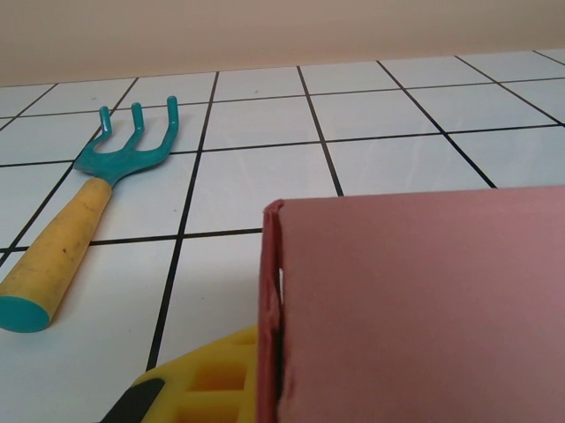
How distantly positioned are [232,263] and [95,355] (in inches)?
2.90

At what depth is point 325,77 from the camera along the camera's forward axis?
0.396m

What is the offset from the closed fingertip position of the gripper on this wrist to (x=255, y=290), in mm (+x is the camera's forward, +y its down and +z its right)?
(76, 3, -14)

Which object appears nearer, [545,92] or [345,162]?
[345,162]

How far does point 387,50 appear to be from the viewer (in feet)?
1.519

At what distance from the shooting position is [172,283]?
0.177 meters

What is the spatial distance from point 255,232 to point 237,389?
0.135m

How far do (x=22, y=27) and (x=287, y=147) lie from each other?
0.393 meters

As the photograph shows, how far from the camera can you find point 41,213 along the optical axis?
0.227 m

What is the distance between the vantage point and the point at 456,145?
0.880 feet

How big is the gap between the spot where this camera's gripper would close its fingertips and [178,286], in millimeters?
97

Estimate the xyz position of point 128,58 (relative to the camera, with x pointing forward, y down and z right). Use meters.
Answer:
(0.450, -0.202, -0.198)

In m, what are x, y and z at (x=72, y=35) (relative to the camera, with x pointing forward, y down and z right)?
(0.431, -0.222, -0.260)

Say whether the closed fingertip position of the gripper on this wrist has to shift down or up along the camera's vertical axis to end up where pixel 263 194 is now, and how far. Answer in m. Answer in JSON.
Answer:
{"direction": "up", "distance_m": 0.047}

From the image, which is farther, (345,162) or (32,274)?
(345,162)

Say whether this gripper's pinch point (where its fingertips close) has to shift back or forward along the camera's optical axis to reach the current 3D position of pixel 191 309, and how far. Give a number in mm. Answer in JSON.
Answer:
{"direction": "forward", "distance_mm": 70}

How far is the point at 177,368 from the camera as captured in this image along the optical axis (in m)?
0.067

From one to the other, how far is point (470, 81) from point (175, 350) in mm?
388

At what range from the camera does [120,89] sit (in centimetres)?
40.3

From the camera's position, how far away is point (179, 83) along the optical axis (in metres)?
0.406

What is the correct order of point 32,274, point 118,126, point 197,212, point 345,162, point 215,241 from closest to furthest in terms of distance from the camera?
point 32,274 < point 215,241 < point 197,212 < point 345,162 < point 118,126

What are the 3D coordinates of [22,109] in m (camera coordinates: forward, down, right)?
(0.369, -0.111, -0.276)

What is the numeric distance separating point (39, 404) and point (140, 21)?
0.434 metres

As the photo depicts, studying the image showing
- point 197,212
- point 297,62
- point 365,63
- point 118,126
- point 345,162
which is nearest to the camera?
point 197,212

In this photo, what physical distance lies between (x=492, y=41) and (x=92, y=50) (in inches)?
20.71

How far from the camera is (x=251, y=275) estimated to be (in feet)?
0.583
